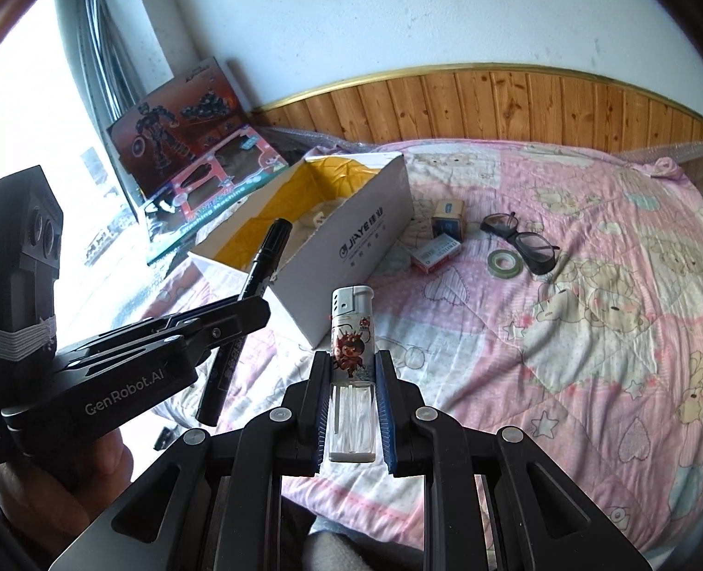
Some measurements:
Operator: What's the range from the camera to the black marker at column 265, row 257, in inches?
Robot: 6.6 in.
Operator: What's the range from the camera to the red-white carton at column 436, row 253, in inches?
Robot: 15.4 in.
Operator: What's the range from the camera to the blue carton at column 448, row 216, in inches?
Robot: 15.5 in.
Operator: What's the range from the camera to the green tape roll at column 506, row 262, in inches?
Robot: 13.9 in.
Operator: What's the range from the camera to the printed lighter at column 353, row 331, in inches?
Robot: 4.9 in.
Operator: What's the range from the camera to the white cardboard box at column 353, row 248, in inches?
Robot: 14.5 in.
